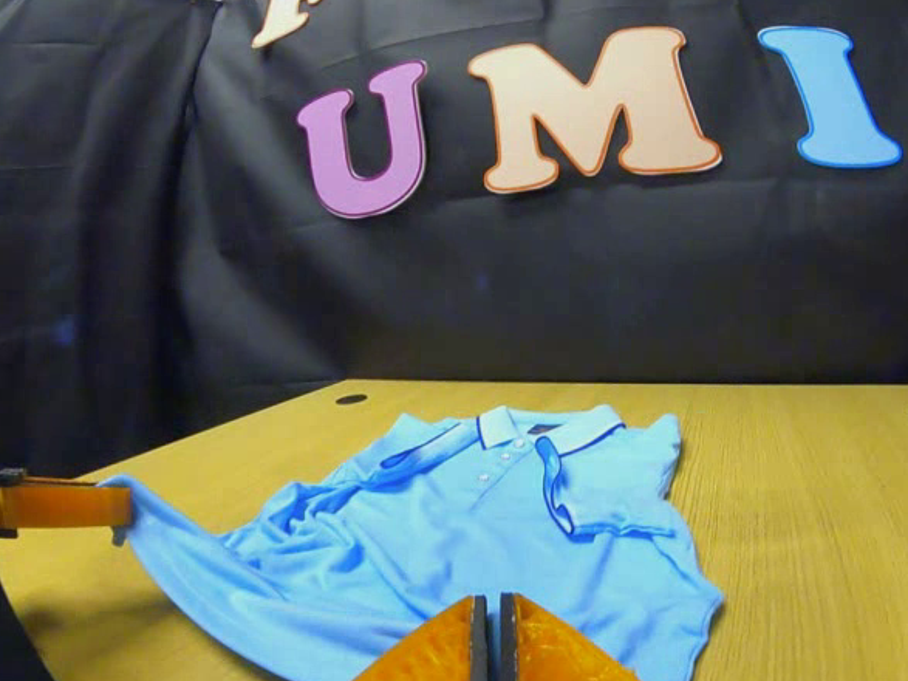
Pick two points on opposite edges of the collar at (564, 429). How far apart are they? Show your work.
Physical size ≈ 15.4 cm
Edges: (478, 431), (616, 429)
Size in pixels = √((616 − 478)² + (431 − 429)²) = 138 px
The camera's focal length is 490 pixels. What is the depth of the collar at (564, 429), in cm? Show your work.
Depth = focal length × physical size / size in pixels = 490 × 15.4 / 138 = 54.7 cm
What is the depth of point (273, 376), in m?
0.964
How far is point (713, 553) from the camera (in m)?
0.297
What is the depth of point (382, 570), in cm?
30.8
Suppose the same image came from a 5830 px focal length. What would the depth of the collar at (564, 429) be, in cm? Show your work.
Depth = focal length × physical size / size in pixels = 5830 × 15.4 / 138 = 650.6 cm
